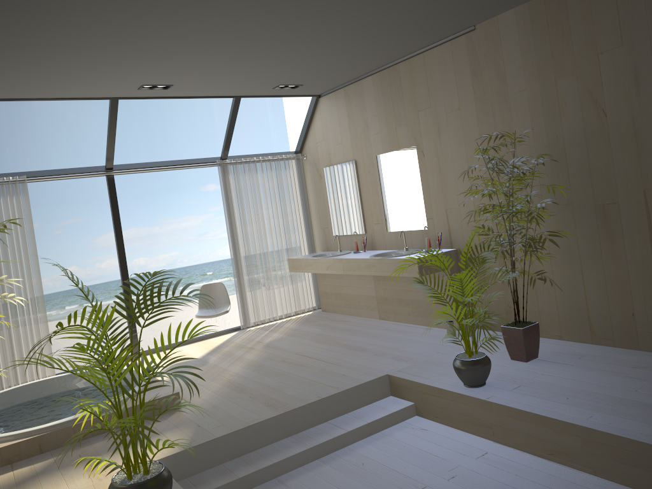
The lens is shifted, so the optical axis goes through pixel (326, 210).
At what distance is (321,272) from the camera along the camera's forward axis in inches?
258

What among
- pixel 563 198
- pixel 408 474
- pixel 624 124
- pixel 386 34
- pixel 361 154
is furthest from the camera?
pixel 361 154

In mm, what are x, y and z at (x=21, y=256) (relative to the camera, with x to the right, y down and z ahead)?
(-3022, 452, 5590)

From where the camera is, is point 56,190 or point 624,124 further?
point 56,190

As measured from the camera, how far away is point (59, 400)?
4.93 metres

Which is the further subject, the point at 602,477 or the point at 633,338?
the point at 633,338

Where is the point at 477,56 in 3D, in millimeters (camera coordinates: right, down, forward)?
(1338, -1360, 4988)

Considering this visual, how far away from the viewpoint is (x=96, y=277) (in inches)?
618

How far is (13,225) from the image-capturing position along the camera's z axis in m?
5.62

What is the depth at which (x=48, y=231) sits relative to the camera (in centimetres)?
1518

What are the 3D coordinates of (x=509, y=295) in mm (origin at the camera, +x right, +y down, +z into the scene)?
(1636, 752, 5019)

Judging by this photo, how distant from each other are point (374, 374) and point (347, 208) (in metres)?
2.73

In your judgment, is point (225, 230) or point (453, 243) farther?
point (225, 230)

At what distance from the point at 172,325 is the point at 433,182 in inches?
501

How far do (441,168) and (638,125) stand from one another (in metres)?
1.91

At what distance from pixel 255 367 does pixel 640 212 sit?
3418 mm

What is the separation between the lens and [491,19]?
482 cm

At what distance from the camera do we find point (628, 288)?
13.5ft

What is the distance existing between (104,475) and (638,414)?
304 centimetres

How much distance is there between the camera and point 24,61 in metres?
4.19

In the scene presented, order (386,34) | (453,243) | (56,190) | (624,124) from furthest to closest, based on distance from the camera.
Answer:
1. (56,190)
2. (453,243)
3. (386,34)
4. (624,124)

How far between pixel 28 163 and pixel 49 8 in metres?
13.3

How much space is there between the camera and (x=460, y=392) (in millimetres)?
3788
